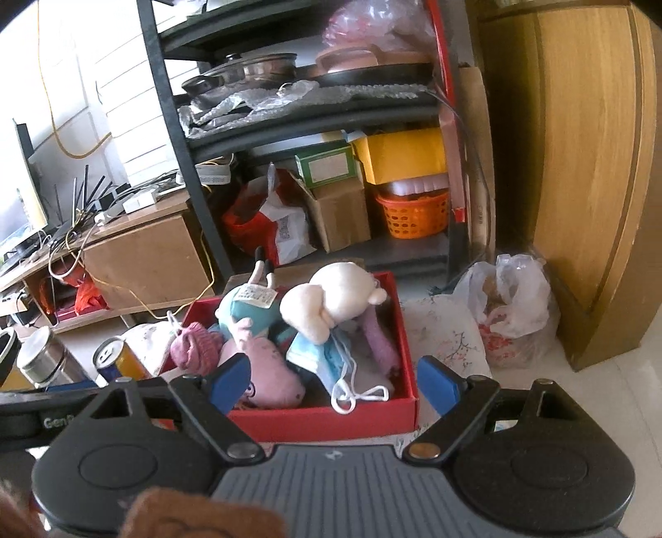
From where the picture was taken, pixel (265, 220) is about 26.9 in away.
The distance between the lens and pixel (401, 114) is 19.6 in.
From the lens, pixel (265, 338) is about 12.6 in away.
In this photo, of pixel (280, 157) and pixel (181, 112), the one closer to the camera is pixel (181, 112).
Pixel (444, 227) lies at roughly 30.6 in from the camera.
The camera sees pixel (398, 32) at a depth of 16.2 in.
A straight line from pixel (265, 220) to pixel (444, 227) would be 18.2 in long.
